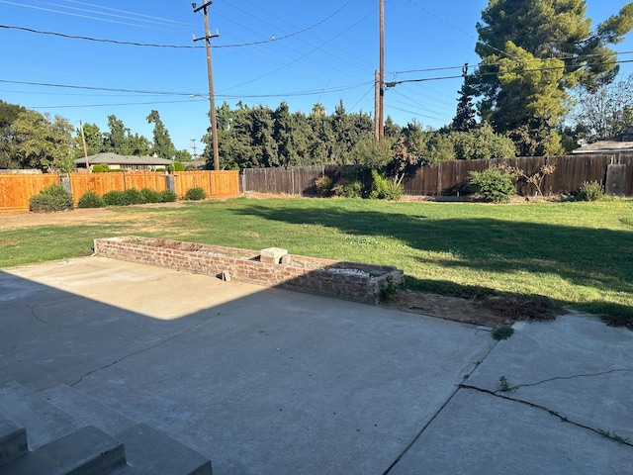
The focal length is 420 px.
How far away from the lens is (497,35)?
30.1 m

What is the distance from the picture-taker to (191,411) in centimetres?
287

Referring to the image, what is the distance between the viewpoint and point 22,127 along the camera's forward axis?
38531 mm

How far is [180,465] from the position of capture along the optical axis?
199 centimetres

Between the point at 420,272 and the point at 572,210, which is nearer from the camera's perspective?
the point at 420,272

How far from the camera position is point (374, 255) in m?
7.96

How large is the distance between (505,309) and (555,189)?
655 inches

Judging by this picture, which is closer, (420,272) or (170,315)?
(170,315)

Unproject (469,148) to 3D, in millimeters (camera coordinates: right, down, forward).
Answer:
(8158, -4726, 22234)

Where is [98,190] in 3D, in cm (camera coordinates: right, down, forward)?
(-1193, -257, 2278)

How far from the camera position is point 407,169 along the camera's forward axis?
2283 centimetres

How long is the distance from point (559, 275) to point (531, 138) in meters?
25.6

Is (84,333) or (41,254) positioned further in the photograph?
(41,254)

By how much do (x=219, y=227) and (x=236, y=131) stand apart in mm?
27836

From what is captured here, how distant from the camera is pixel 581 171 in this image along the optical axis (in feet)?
58.9

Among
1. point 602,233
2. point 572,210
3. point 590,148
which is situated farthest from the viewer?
point 590,148

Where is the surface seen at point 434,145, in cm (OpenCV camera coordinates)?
(620, -480, 2186)

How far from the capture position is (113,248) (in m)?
8.58

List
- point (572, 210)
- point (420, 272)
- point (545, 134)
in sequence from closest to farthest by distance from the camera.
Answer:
point (420, 272)
point (572, 210)
point (545, 134)

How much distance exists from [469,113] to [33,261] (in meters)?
34.4

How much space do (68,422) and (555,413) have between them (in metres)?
2.96

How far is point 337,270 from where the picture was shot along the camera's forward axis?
5.91 metres

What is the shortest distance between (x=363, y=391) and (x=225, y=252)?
526 centimetres
